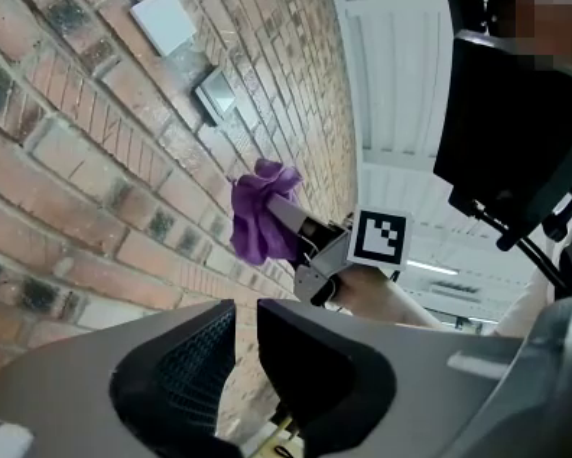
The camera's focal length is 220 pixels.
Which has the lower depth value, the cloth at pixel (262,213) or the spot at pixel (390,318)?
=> the spot at pixel (390,318)
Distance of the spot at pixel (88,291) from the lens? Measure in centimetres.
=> 23.9 cm
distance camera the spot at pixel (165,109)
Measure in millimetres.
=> 263 mm
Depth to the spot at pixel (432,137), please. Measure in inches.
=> 69.2 in
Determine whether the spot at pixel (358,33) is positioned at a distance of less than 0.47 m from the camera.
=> no
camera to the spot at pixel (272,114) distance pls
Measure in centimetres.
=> 52.8 cm
